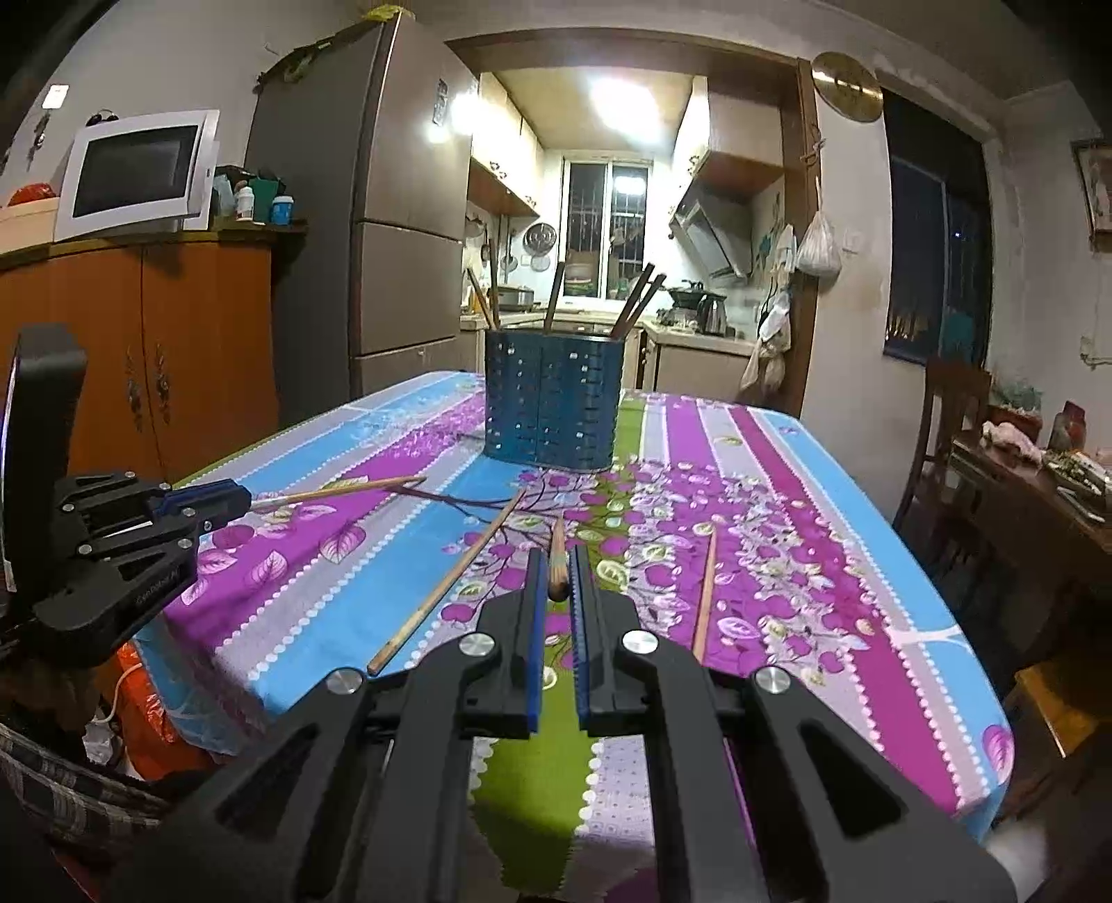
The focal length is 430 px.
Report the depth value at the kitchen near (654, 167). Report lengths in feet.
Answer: Around 10.1 feet.
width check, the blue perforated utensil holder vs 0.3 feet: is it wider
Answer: Yep.
